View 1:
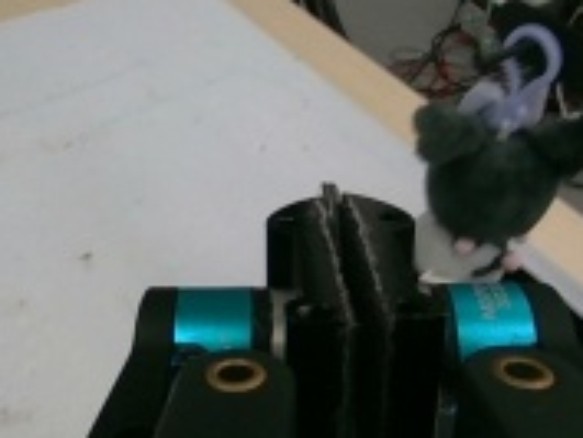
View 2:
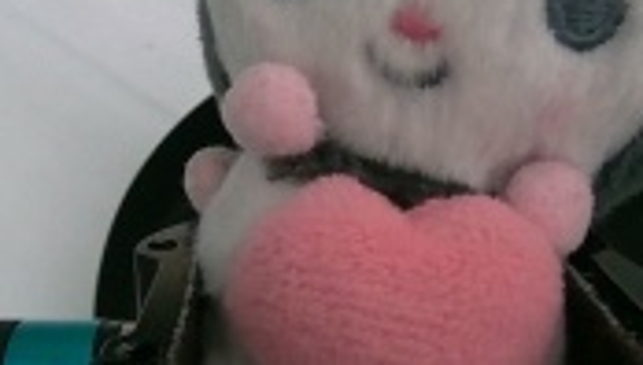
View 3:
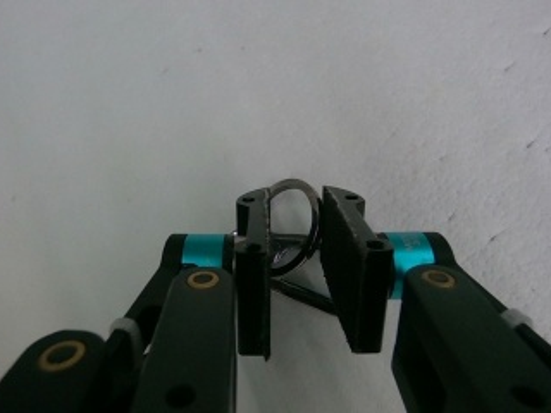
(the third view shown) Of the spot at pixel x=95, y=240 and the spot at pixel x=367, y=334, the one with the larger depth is the spot at pixel x=95, y=240.
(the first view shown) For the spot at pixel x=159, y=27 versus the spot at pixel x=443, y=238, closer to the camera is the spot at pixel x=443, y=238.
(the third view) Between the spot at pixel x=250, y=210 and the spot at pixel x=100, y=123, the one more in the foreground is the spot at pixel x=250, y=210.
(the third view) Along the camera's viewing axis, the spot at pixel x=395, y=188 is 123 mm out.
